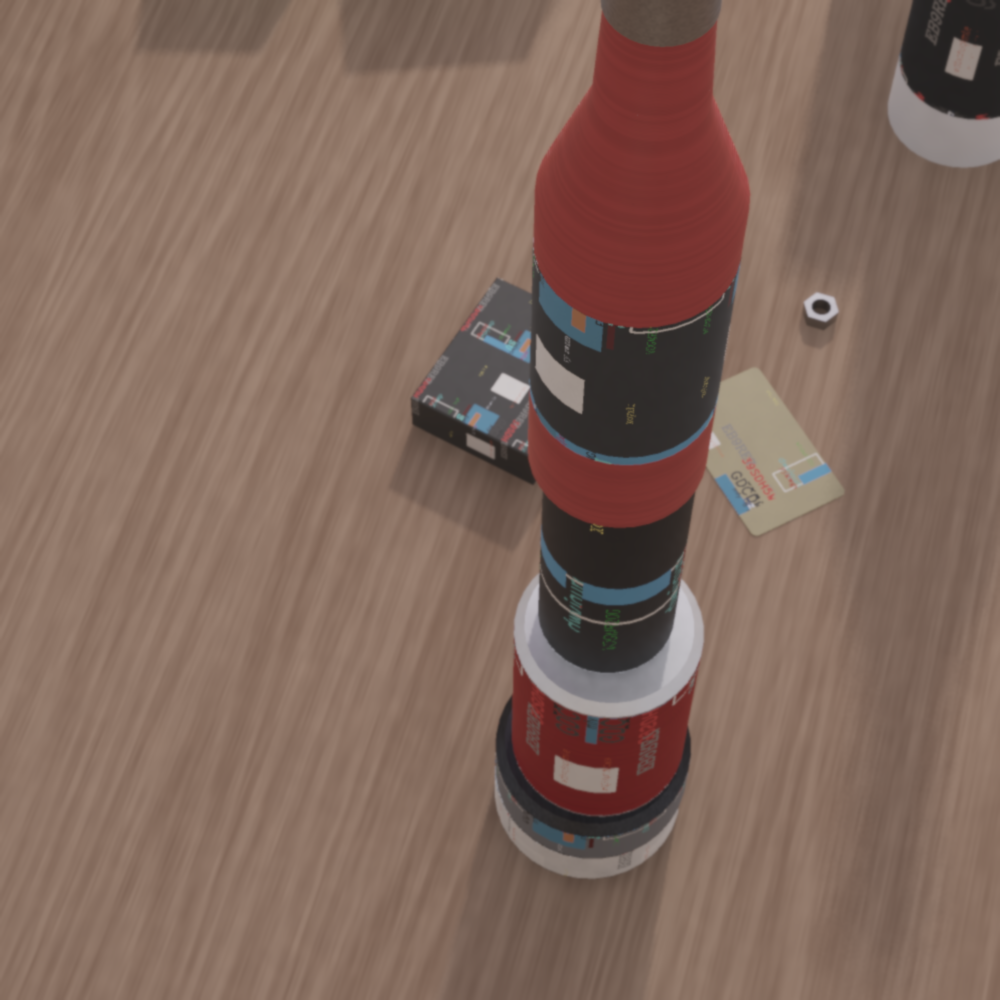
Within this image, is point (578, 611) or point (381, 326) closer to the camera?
point (578, 611)

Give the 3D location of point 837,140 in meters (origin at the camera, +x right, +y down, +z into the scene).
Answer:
(0.186, -0.198, 1.186)

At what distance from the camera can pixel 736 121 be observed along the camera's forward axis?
119.2 cm

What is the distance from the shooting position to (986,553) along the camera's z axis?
105.7 cm

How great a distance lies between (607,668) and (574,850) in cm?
14.4

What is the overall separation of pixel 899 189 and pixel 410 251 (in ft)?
0.879

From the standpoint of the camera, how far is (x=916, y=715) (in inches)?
39.90

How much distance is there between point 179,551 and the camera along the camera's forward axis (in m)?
1.056

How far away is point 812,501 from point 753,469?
0.111 feet

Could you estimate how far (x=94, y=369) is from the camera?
43.67 inches

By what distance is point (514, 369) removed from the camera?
1078mm

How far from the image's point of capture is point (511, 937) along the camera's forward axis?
0.959 m

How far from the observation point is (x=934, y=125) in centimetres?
115.5

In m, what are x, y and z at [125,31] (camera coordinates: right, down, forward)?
(-0.213, -0.266, 1.224)

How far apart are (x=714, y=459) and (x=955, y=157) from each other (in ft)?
0.767

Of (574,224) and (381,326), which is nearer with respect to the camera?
(574,224)

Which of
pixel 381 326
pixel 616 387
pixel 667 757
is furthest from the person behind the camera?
pixel 381 326
